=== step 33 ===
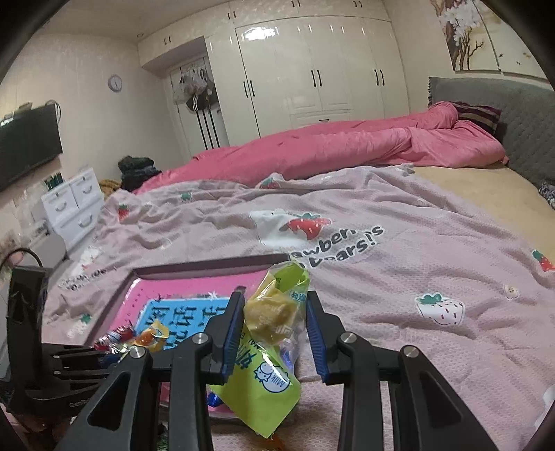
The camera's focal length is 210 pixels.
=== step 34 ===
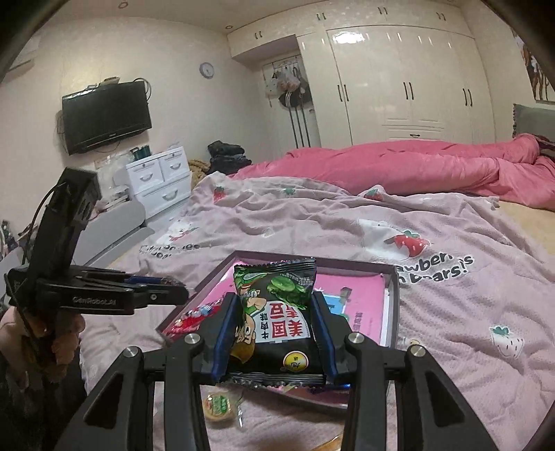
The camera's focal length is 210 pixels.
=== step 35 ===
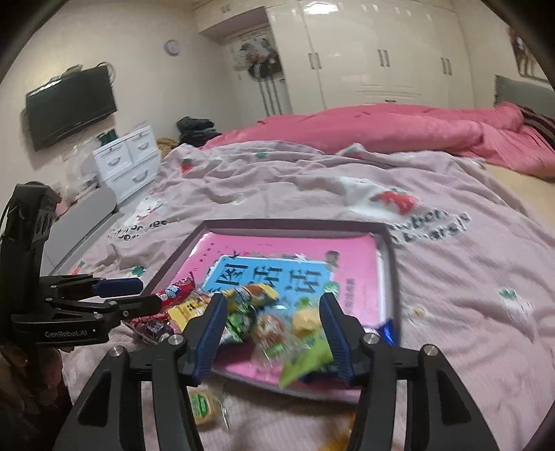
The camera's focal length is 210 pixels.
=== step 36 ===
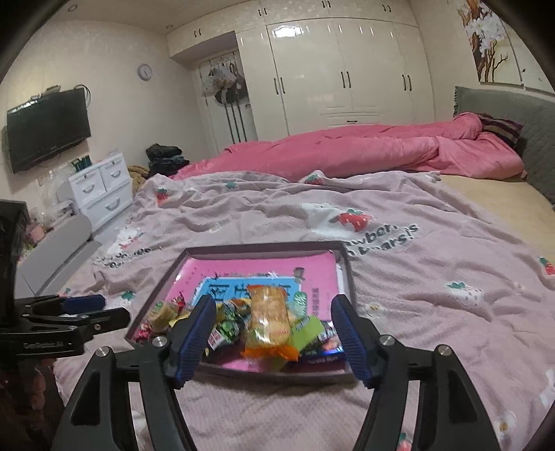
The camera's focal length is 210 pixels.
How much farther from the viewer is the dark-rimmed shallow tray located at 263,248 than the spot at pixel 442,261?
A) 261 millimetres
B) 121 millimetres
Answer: B
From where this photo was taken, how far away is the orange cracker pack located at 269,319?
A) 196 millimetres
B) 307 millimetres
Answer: A
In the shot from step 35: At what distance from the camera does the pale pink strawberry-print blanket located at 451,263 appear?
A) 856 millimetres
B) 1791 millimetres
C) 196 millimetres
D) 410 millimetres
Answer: C
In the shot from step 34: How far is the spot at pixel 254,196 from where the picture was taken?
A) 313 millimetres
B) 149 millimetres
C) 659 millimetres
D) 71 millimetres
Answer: C
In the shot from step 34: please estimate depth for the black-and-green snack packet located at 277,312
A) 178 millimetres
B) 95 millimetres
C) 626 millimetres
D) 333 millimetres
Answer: B
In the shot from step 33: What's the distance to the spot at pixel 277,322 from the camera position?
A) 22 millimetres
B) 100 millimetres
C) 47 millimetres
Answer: B
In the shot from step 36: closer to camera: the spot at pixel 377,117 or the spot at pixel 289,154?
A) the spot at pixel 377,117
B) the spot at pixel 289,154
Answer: B
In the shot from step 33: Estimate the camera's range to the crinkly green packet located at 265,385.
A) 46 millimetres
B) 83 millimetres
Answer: B
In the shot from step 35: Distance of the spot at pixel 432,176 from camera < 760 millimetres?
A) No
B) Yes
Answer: B
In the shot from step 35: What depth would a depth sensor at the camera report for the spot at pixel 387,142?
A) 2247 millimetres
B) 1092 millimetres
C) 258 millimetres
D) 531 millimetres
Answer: D
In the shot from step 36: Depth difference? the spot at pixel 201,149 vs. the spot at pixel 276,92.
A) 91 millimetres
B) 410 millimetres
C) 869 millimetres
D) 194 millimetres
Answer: C
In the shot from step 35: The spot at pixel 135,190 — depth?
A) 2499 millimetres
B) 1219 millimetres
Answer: B
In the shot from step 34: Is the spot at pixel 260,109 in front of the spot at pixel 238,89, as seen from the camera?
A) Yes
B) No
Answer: B
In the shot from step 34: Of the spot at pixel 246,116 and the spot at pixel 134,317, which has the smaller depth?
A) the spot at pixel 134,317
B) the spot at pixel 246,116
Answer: A
